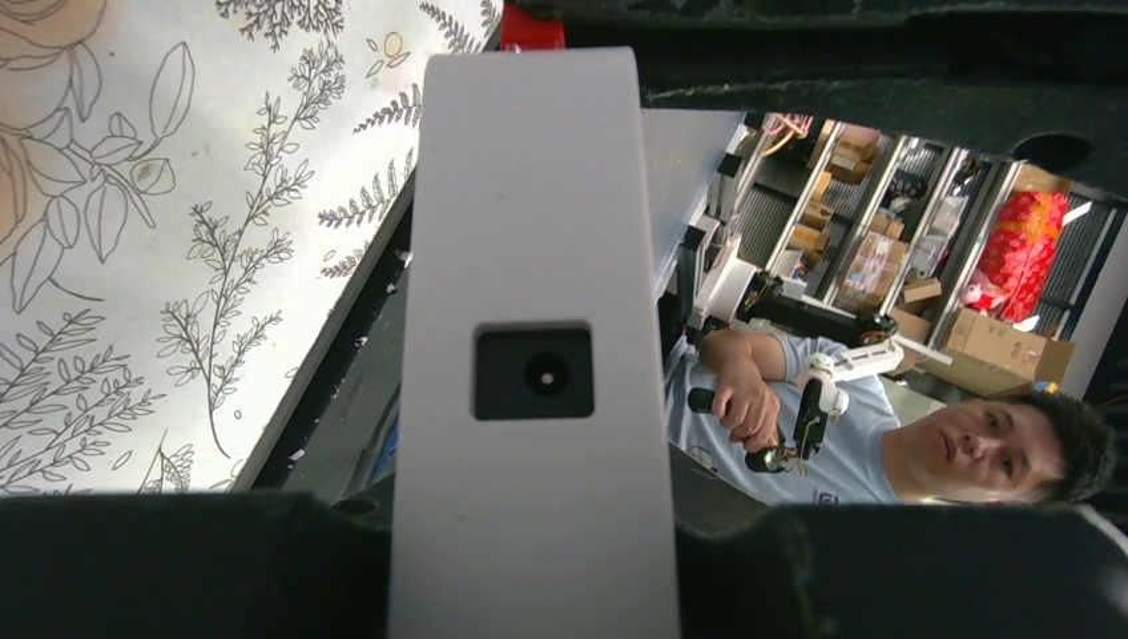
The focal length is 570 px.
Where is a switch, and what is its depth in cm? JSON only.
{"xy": [532, 200], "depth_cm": 7.2}
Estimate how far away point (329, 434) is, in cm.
23.0
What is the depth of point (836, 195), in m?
3.604
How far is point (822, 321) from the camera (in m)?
0.930
